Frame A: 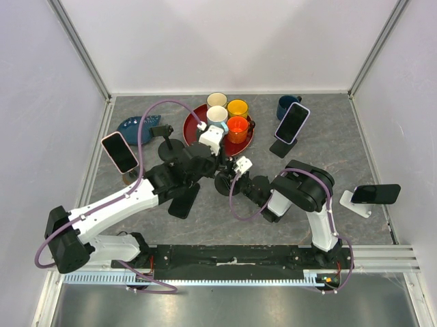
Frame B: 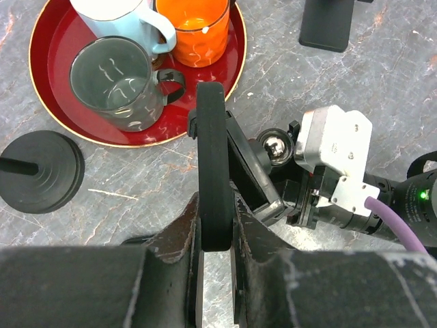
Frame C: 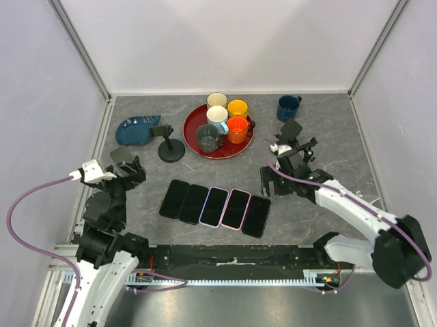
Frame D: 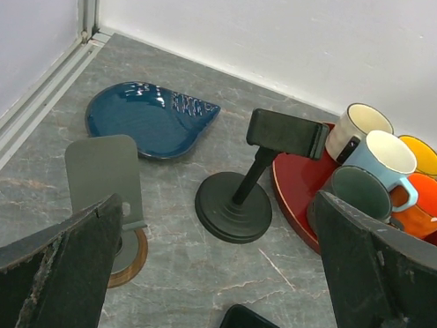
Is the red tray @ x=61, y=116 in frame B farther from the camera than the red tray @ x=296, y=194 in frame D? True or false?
False.

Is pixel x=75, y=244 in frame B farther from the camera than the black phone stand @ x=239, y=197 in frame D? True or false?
False.

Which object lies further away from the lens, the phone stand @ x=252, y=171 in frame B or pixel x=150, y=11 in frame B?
Pixel x=150, y=11 in frame B.

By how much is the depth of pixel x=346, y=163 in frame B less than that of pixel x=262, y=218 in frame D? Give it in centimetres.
31.6 centimetres.

